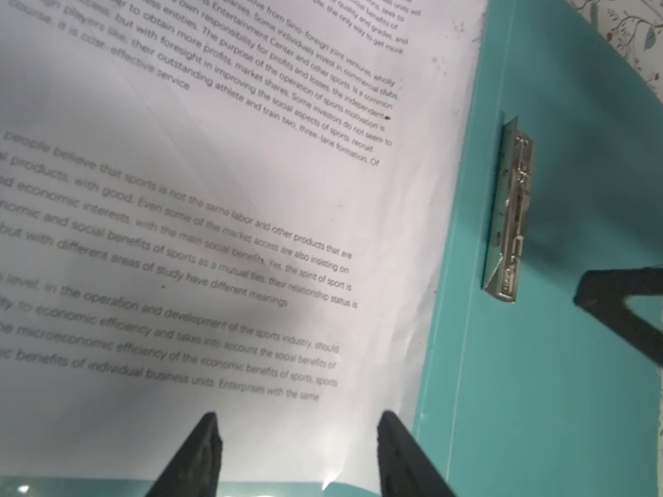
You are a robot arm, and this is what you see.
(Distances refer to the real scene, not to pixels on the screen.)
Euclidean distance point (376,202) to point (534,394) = 0.154 m
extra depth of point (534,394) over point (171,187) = 0.101 m
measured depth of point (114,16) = 0.104 m
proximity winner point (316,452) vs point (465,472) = Point (316,452)
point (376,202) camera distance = 0.157 m
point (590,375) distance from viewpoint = 0.245 m
